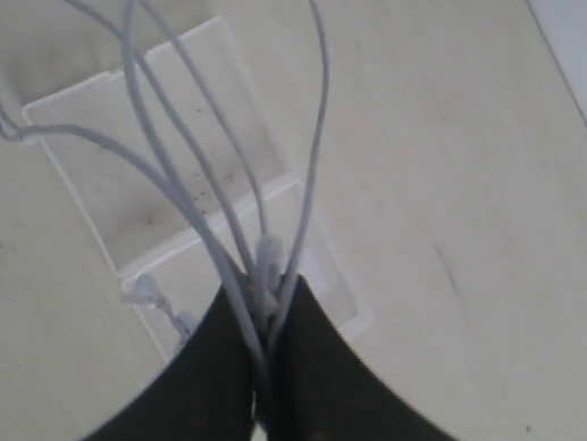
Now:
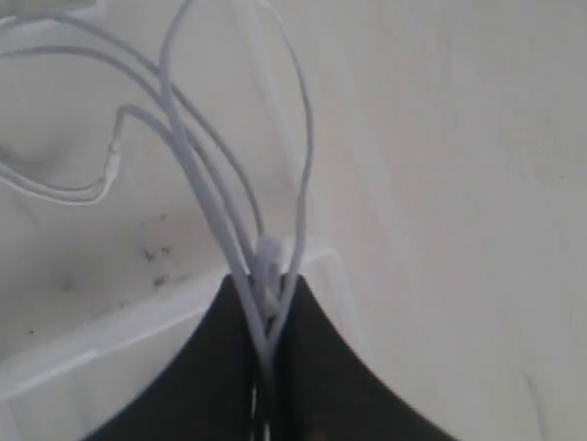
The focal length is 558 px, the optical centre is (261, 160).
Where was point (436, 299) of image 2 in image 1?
[371, 205]
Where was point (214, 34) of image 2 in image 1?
[212, 63]
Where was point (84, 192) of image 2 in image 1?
[152, 166]
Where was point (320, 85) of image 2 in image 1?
[280, 84]
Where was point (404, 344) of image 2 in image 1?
[354, 234]
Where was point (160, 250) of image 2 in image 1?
[200, 194]
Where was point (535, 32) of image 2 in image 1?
[411, 30]
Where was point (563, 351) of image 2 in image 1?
[458, 228]
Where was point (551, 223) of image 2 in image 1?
[438, 149]
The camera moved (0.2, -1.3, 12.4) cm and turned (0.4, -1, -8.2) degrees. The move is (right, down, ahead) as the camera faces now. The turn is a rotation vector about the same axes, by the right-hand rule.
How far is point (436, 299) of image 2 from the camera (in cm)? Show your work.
Same point in image 1: (371, 205)
Lens distortion: small
Without the rotation = (371, 205) rotated by (-0.4, 1, 8.2) degrees = (373, 225)
Disparity in y = 225 − 299 = -74 px
Pixels from centre = 225 − 160 = 65 px
Depth = (focal length × move down − pixels from centre × move ahead) / disparity = (558 × (-1.3) − 65 × 12.4) / (-74) = (-725.4 − 806) / (-74) = -1531.4 / (-74) = 20.7 cm
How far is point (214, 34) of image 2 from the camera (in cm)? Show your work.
Same point in image 1: (212, 63)
Lens distortion: small
Without the rotation = (212, 63) rotated by (-0.4, 1, 8.2) degrees = (236, 62)
Disparity in y = 62 − 34 = 28 px
Pixels from centre = 62 − 160 = -98 px
Depth = (focal length × move down − pixels from centre × move ahead) / disparity = (558 × (-1.3) − (-98) × 12.4) / 28 = (-725.4 − (-1215.2)) / 28 = 489.8 / 28 = 17.5 cm
